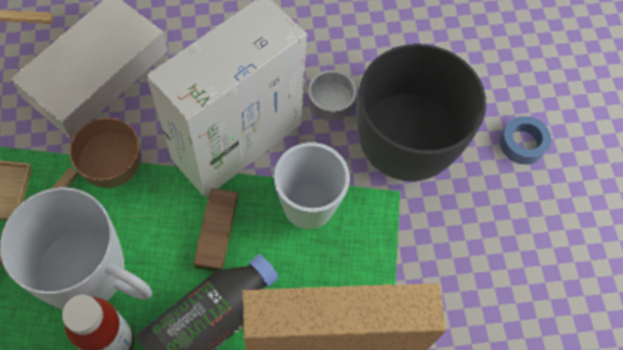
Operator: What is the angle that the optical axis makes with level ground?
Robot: approx. 66°
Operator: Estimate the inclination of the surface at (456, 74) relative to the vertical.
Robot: approx. 2°
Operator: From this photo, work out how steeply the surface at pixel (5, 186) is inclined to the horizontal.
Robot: approx. 0°
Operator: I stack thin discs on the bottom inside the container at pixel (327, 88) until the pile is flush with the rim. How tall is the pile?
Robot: approx. 1.8cm
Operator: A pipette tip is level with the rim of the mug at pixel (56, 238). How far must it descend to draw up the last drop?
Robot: approx. 9.2cm
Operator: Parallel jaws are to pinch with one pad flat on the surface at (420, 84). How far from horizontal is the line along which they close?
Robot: approx. 9°
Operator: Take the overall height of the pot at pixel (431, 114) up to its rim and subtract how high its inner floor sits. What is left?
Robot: approx. 8.2cm
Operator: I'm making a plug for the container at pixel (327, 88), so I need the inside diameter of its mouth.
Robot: approx. 4.7cm
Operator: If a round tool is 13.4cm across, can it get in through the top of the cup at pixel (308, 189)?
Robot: no
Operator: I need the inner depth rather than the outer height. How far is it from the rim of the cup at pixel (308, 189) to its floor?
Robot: approx. 7.3cm
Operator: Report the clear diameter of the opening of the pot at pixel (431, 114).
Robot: approx. 11.9cm
